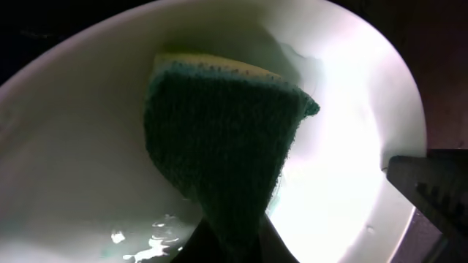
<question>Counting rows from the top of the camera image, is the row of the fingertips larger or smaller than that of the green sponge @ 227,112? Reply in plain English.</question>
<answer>The row number is larger for the fingertips.</answer>
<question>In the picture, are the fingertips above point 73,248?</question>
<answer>Yes.</answer>
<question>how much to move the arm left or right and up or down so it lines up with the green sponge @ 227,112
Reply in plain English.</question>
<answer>Correction is 0.001 m left and 0.048 m up.</answer>
